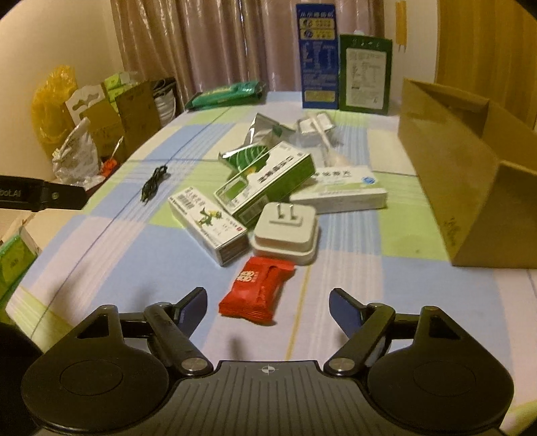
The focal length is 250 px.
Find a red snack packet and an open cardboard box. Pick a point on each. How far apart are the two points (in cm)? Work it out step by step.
Red snack packet: at (257, 290), depth: about 20.3 cm
Open cardboard box: at (470, 174), depth: about 17.8 cm
Difference across the image: about 22.6 cm
Depth difference = 20.3 - 17.8 = 2.5 cm
Distance = sqrt(difference across the image^2 + depth difference^2) = sqrt(22.6^2 + 2.5^2) = 22.7 cm
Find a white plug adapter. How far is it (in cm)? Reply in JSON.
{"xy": [286, 233], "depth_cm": 23.8}
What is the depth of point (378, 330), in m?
0.07
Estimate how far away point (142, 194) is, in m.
0.36
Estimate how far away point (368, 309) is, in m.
0.09
